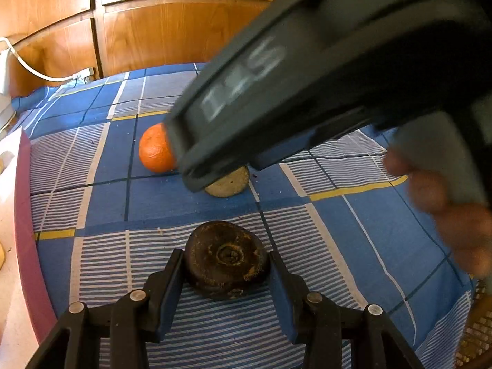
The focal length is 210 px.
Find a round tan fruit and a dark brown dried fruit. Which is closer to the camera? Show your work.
Round tan fruit: pixel (228, 183), depth ≈ 14.5 cm
Dark brown dried fruit: pixel (226, 258), depth ≈ 10.2 cm
Depths: 10.2 < 14.5
Answer: dark brown dried fruit
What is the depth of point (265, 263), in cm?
10.3
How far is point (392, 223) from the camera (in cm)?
14.9
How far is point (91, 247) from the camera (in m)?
0.12
